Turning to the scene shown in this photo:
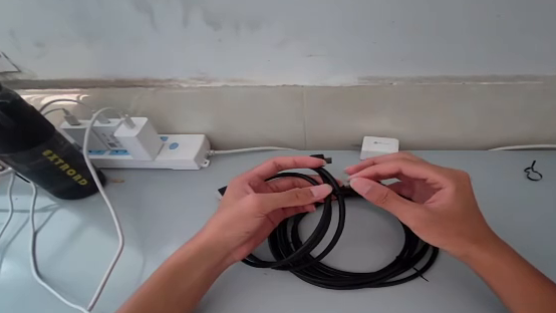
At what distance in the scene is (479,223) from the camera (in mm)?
253

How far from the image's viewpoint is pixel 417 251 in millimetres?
317

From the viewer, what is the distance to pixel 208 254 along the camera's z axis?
0.904ft

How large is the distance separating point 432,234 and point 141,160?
0.411m

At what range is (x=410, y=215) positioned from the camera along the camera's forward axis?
0.251 metres

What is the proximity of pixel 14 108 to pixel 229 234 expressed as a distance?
0.301 meters

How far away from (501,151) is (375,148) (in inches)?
7.66

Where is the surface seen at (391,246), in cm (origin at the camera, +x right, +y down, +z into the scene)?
(12.7, 13.2, 32.8)

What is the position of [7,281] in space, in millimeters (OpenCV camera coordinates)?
(-337, 205, 386)

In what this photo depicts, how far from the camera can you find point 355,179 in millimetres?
286

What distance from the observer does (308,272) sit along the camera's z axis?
319mm

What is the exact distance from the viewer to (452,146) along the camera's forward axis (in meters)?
0.482

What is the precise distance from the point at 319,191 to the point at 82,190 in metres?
0.363

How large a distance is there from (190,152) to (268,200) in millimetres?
252

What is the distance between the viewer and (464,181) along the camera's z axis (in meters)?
0.259

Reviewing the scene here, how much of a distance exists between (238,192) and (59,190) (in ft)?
1.013

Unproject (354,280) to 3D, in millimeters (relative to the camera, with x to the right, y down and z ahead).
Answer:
(81, 173, 303)

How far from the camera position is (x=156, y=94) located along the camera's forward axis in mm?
494
